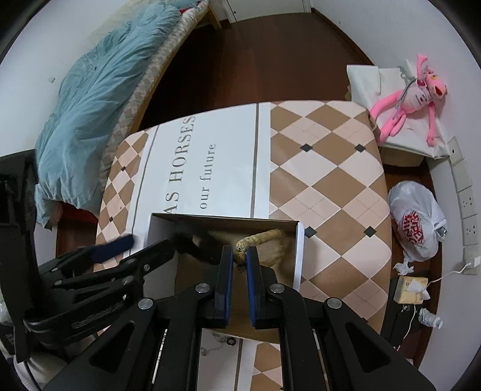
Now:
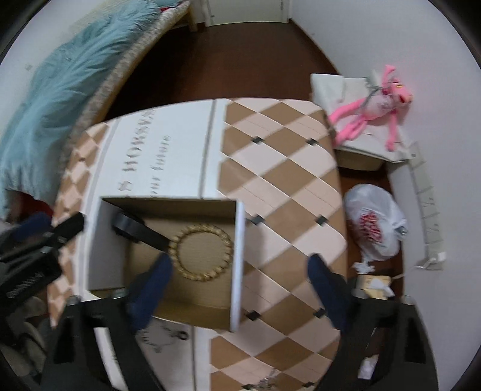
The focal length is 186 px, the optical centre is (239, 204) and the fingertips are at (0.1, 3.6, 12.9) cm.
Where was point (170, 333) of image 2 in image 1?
[219, 338]
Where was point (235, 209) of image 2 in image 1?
[296, 229]
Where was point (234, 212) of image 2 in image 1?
[295, 231]
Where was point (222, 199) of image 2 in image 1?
[283, 219]
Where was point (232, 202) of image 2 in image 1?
[293, 222]
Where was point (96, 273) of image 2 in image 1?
[150, 286]
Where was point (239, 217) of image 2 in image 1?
[299, 237]
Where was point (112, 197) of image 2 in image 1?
[165, 213]
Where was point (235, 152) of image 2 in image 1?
[285, 161]
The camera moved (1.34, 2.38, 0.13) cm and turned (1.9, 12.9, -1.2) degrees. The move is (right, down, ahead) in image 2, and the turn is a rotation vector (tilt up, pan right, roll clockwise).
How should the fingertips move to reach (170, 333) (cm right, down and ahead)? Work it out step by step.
Same point in image 1: (219, 338)
Lens distortion: significant, but it mostly cancels in the depth
Corrected for the turn = (219, 338) rotated by (-1.9, -12.9, 1.2) degrees = (171, 354)
Disparity in y = 354 - 333 = 21 px
Pixels from centre = 354 - 204 = 150 px
Depth = (focal length · move down - pixels from centre · move ahead) / disparity = (186 · 2.38 - 150 · 0.13) / 21 = (442.68 - 19.5) / 21 = 423.18 / 21 = 20.2 cm
Right of the camera ≈ -9.6 cm
Down from the camera ≈ 18.0 cm
From the fingertips = (right, down, depth) - fingertips = (-9.6, 18.0, 20.2) - (0.1, 3.6, 12.9) = (-9.7, 14.4, 7.3) cm
Would the fingertips close on that exact spot? no
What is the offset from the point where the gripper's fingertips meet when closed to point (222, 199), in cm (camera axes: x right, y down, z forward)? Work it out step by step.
Same point in image 1: (283, 219)
Lens distortion: small
Corrected for the turn = (283, 219) rotated by (-1.9, -12.9, 1.2) degrees = (240, 225)
Disparity in y = 225 - 199 = 26 px
Pixels from centre = 225 - 204 = 21 px
Depth = (focal length · move down - pixels from centre · move ahead) / disparity = (186 · 2.38 - 21 · 0.13) / 26 = (442.68 - 2.73) / 26 = 439.95 / 26 = 16.9 cm
Right of the camera = (x - centre x) · depth / focal length = (222 - 239) · 16.9 / 186 = -1.5 cm
Down from the camera = (y - centre y) · depth / focal length = (199 - 204) · 16.9 / 186 = -0.5 cm
From the fingertips = (right, down, depth) - fingertips = (-1.5, -0.5, 16.9) - (0.1, 3.6, 12.9) = (-1.6, -4.1, 4.0) cm
Would the fingertips close on that exact spot? no
